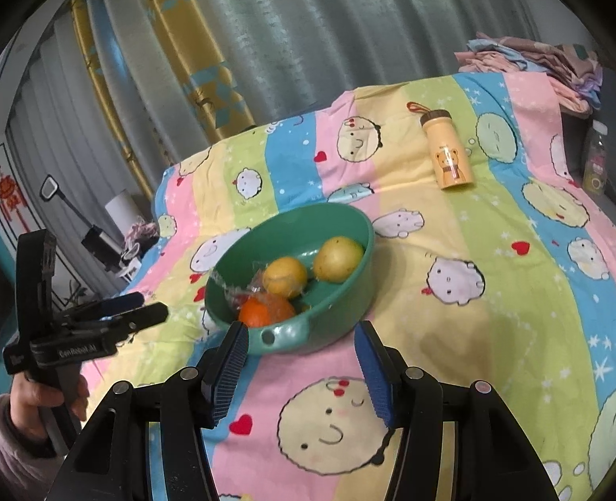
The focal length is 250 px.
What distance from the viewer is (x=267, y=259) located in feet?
1.184

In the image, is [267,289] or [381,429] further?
[267,289]

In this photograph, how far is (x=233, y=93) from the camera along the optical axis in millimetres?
837

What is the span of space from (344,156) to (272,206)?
0.215 metres

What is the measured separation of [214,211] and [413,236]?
20.18 inches

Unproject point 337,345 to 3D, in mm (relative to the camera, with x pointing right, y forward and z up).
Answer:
(31, 236, -96)

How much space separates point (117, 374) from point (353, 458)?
43.4 centimetres

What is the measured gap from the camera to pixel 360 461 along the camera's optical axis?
0.131 m

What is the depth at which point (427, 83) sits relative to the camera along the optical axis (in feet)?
1.269

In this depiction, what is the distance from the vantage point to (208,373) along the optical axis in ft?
0.246

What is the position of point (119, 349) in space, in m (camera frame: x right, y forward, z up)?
(-0.389, 0.365, -0.199)

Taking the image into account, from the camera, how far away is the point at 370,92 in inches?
15.99

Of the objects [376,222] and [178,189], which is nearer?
[376,222]

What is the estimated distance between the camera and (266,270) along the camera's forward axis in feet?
1.012

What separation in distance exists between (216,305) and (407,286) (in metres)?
0.218

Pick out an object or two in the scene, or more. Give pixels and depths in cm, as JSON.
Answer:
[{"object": "yellow bear bottle", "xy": [447, 158], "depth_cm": 34.1}, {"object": "green bowl", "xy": [336, 309], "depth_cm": 19.7}]

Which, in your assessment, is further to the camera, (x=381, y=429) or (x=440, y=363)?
(x=440, y=363)

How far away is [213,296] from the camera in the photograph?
271 mm
